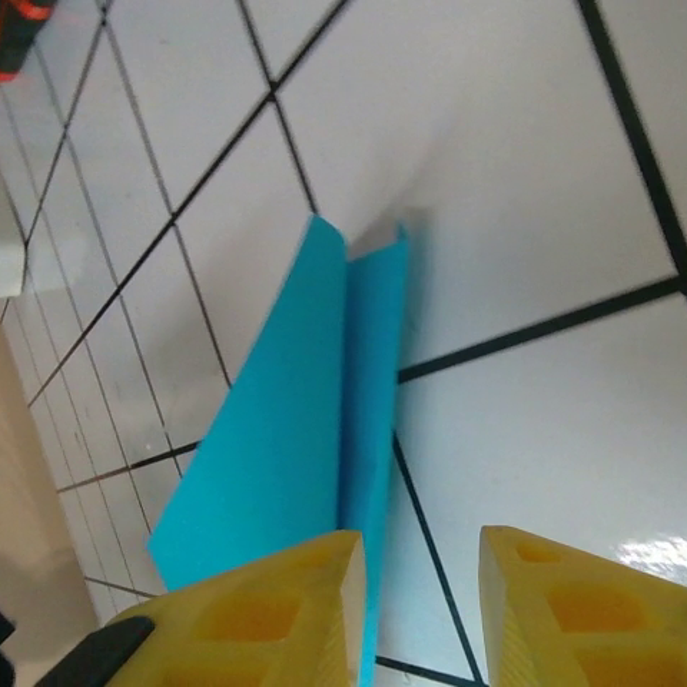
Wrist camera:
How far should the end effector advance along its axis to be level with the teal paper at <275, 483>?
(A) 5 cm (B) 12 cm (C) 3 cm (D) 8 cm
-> A
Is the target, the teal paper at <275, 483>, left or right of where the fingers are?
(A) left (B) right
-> A
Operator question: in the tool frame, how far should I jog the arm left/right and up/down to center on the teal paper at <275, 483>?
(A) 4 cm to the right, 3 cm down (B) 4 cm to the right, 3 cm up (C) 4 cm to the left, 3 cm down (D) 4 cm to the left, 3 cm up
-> C
